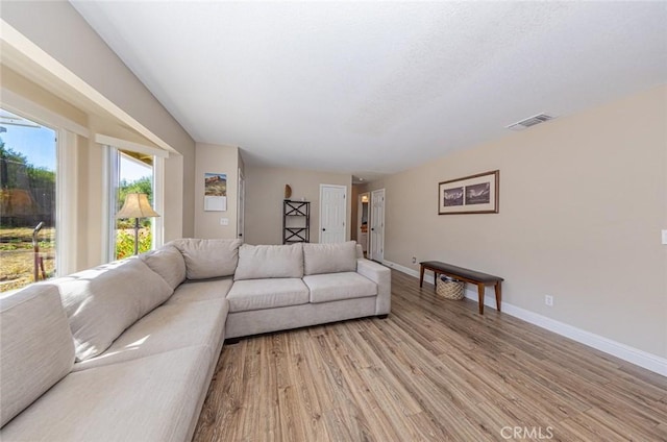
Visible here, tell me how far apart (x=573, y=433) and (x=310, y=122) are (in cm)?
317

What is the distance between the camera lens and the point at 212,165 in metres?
3.44

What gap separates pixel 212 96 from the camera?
6.85ft

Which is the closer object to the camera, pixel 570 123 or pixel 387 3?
pixel 387 3

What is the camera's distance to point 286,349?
1911 millimetres

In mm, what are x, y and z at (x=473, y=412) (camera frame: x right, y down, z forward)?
(859, 1172, 1340)

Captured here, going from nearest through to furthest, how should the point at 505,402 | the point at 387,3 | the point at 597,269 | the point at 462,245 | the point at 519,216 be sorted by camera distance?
the point at 387,3 < the point at 505,402 < the point at 597,269 < the point at 519,216 < the point at 462,245

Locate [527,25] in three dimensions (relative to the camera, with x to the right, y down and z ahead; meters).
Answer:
(1.12, -1.13, 1.26)

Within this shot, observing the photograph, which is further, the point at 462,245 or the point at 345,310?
the point at 462,245

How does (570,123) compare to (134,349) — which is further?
(570,123)

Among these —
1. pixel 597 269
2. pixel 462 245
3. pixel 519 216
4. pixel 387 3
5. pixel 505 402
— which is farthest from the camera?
pixel 462 245

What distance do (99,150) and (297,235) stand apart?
350 cm

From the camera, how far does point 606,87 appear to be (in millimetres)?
1793

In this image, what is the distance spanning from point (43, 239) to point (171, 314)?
1.38 m

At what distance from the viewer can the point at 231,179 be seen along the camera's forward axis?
11.4 feet

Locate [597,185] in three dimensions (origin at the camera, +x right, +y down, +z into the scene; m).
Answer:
(2.52, -0.34, 2.08)

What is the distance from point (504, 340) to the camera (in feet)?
7.03

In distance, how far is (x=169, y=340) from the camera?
1.27 m

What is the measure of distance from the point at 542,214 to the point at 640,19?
5.83ft

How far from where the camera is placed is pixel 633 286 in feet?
6.19

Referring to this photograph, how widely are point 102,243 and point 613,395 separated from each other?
444cm

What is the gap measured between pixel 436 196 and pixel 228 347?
380 centimetres

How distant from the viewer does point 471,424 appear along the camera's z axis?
1.26m
